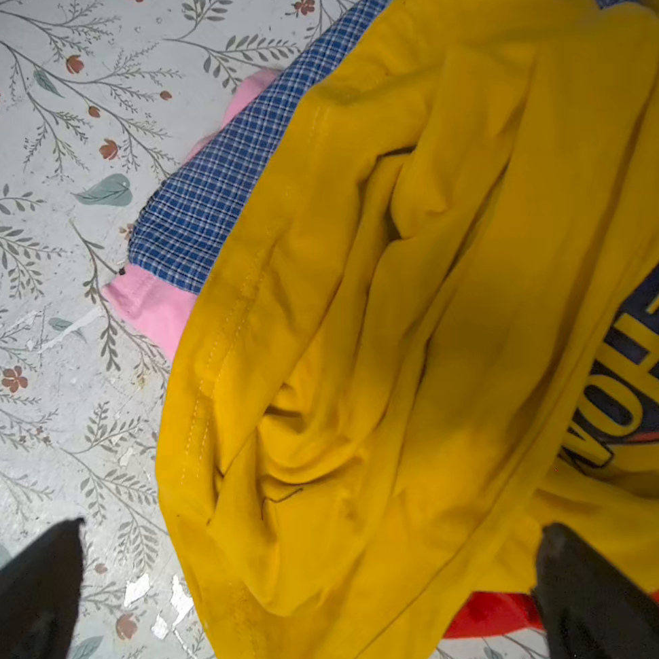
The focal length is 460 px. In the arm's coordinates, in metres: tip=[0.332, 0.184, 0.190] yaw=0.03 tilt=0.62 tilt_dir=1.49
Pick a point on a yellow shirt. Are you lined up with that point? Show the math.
Yellow shirt: pixel (424, 313)
Spot straight below the gripper: (291, 448)
Offset right in the image ≈ 0.053 m
Offset up in the image ≈ 0.052 m
Image right, in the arm's axes = (cos(yaw), sin(yaw)) = (cos(0.03), sin(0.03)) = (1.000, 0.030)
Image up, in the arm's axes = (-sin(yaw), cos(yaw)) = (-0.030, 1.000)
Move = offset right × image right + offset up × image up = 0.053 × (1.000, 0.030) + 0.052 × (-0.030, 1.000) = (0.051, 0.054) m
Goal = tip + move = (0.332, 0.184) + (0.051, 0.054) = (0.383, 0.238) m
Distance to move = √(0.051² + 0.054²) = 0.074 m
Lined up (within 0.02 m)? 0.074 ≥ 0.02, so no
